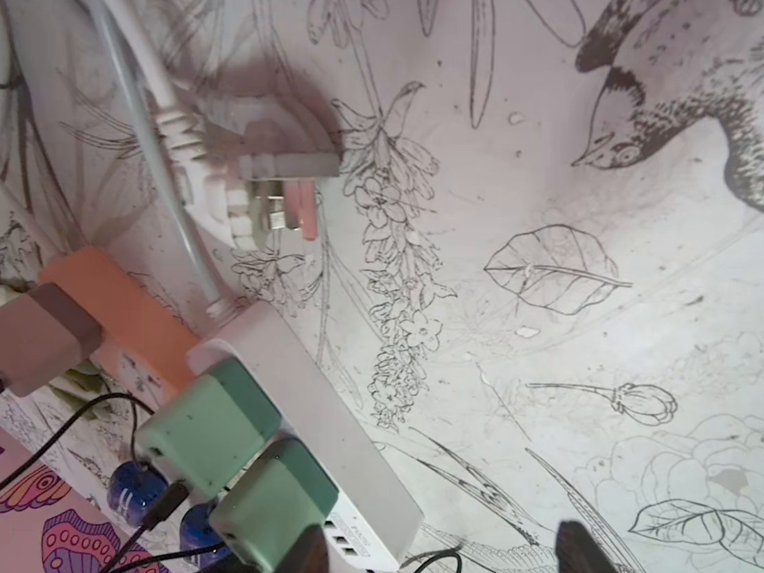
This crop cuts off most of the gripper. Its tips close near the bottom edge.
Q: Tell me whether the white plug at column 277, row 181 is above or below the gripper axis in the wrist view, and how far. (in inches) Round it. Number only. Use signs: + is up.
A: 2
Q: Lateral offset direction of the white plug at column 277, row 181 relative to the TCP: left or right?
A: left
Q: What's the straight-line gap from fingertip to the white power strip at column 335, row 426, in inches? Round it. Number only.
A: 7
Q: Approach-axis distance from fingertips to the white plug at column 277, row 181, please. (in inches) Round it. Number only.
A: 4
